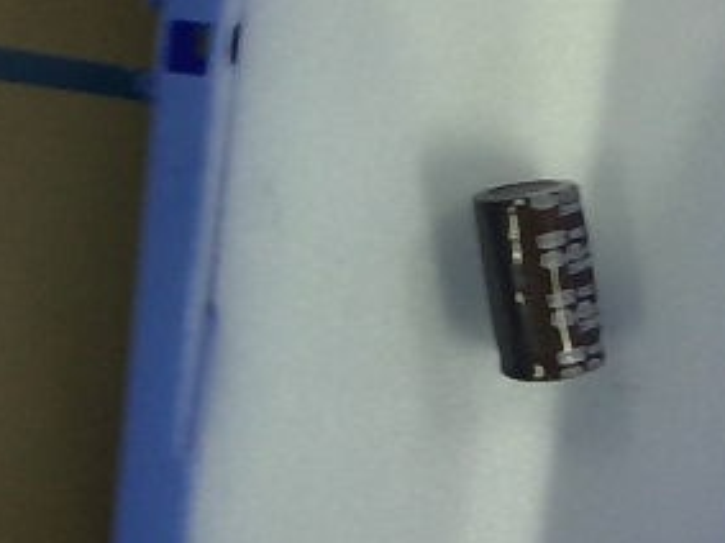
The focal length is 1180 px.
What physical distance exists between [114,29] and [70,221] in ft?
0.196

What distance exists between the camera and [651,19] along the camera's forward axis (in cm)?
34.8

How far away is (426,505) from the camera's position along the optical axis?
0.372 m

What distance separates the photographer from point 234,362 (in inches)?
14.11

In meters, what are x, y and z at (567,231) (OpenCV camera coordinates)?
(0.058, -0.011, 0.336)

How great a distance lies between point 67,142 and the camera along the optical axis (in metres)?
0.354

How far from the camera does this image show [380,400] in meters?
0.364

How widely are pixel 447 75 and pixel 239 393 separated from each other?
0.372 feet

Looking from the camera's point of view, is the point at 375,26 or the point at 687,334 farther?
the point at 687,334

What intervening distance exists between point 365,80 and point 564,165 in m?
0.066

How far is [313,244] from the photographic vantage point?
35.3 cm

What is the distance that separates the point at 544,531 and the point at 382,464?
56 mm

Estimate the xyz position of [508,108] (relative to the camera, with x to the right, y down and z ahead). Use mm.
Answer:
(44, -48, 350)

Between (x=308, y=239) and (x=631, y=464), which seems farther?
(x=631, y=464)

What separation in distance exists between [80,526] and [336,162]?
0.141m

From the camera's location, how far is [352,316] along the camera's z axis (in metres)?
0.358

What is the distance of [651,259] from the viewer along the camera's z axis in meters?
0.363

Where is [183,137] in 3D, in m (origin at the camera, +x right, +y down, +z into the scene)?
(-0.039, -0.029, 0.256)

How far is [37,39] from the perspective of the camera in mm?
347

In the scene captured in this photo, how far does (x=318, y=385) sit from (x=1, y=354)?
9.8 cm
